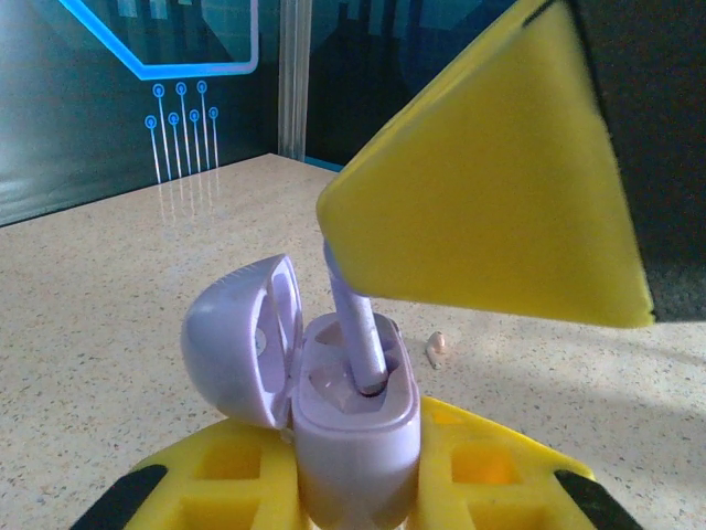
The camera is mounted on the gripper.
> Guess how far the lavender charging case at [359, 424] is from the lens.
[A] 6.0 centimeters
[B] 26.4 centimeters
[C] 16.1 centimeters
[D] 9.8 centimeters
[A] 6.0 centimeters
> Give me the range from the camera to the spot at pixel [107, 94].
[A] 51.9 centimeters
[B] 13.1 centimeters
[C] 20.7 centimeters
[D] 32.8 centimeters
[A] 51.9 centimeters
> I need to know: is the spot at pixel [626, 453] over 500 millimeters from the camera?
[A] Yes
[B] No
[B] No
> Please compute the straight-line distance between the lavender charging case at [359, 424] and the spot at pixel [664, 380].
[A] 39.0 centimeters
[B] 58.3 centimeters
[A] 39.0 centimeters
